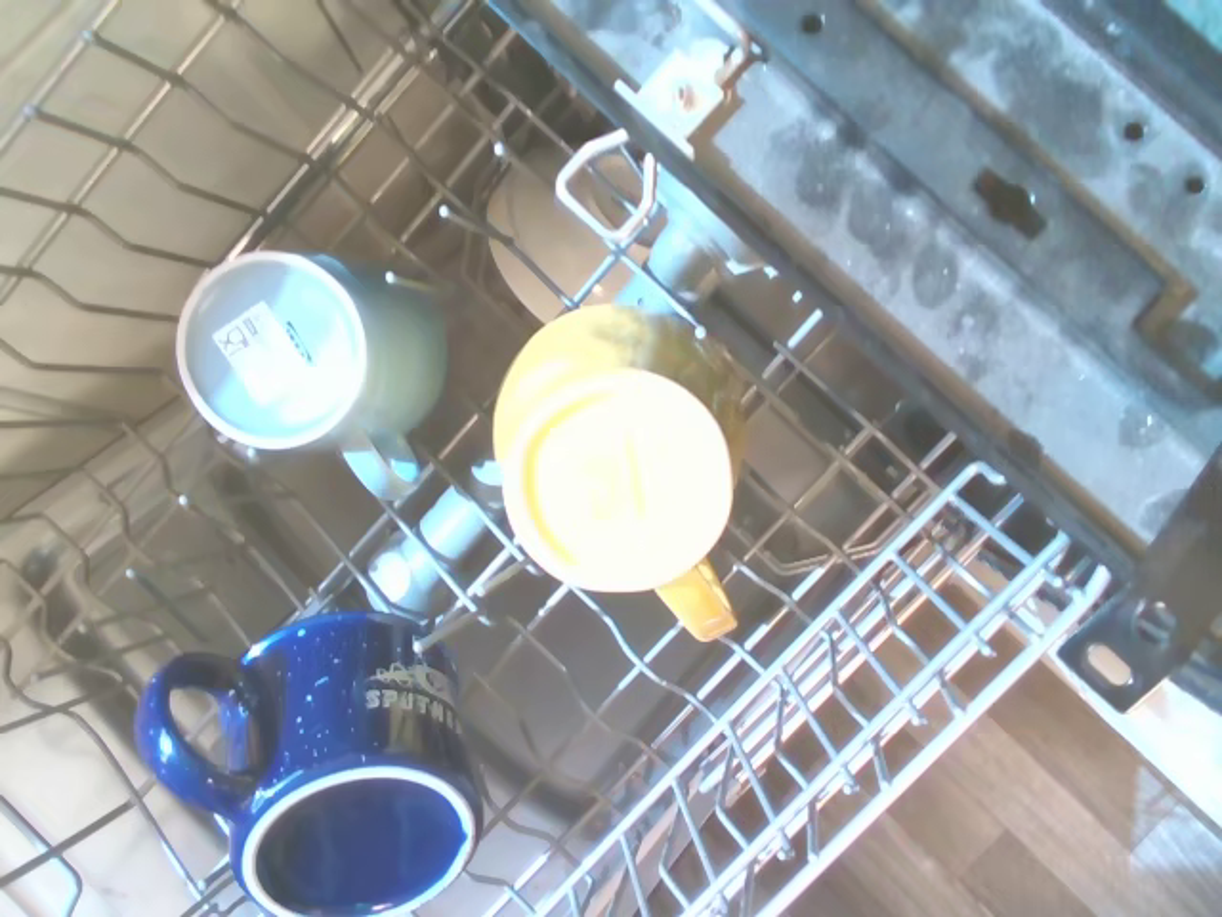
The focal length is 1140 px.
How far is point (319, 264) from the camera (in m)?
0.43
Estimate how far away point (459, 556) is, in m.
0.53
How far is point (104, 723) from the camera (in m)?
0.65
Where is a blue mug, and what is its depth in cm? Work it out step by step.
Position in the image: (346, 793)
Edge pixels: (189, 800), (462, 744)
Apparent size = √((462 - 189)² + (800 - 744)²) = 279 px
Real size ≈ 10.1 cm
Distance = focal length × real size / apparent size = 1140 × 10.1 / 279 = 41.3 cm
